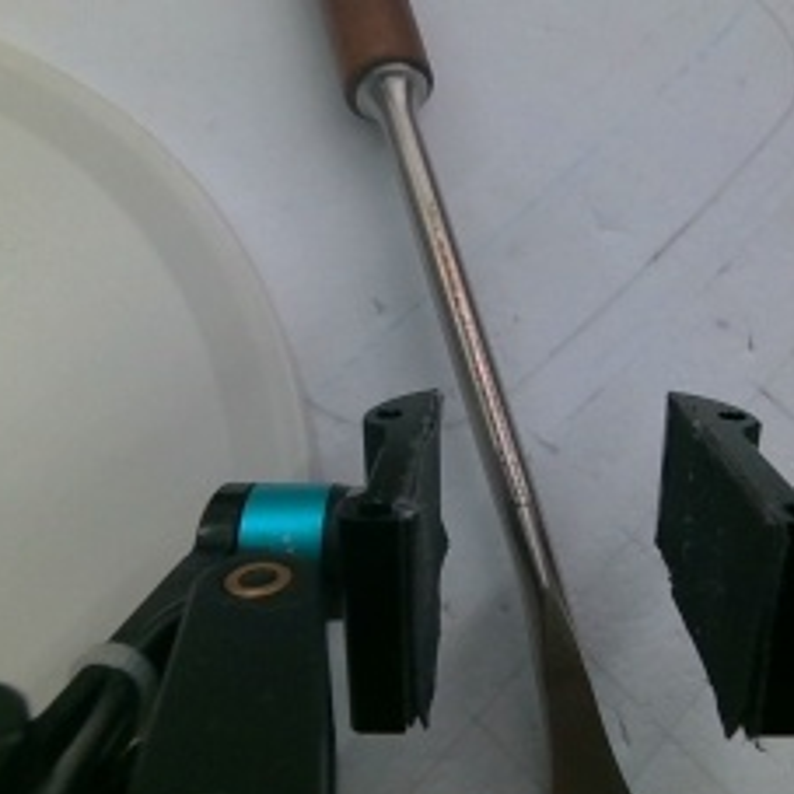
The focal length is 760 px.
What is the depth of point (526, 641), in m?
0.122
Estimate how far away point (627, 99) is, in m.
0.163
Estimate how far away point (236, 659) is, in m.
0.057
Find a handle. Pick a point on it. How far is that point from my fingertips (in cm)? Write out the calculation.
Where the fingertips would meet: pixel (544, 468), depth ~ 11.4 cm
Handle: pixel (362, 43), depth ~ 13.7 cm
Ahead = object depth - fingertip depth = 13.7 - 11.4 = 2.3 cm
Right of the fingertips ~ -3.1 cm
Down from the fingertips ~ -7.5 cm
Straight-line distance = sqrt(ahead**2 + right**2 + down**2) = sqrt(2.3**2 + (-3.1)**2 + (-7.5)**2) = 8.4 cm
